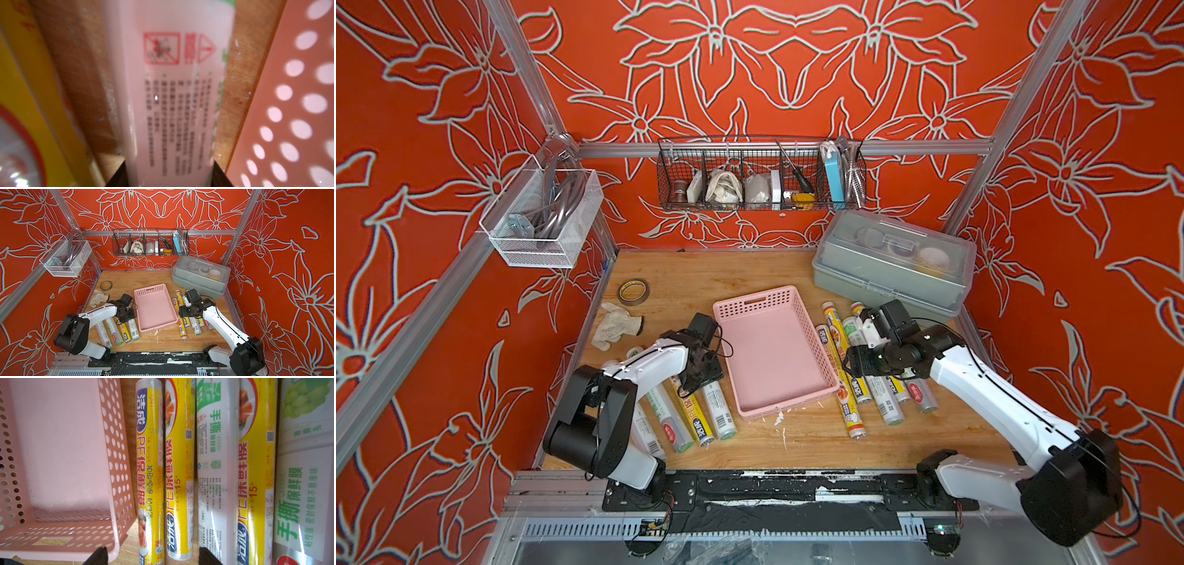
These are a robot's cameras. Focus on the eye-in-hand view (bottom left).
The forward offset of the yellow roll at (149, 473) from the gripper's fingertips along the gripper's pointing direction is 9.8 cm.
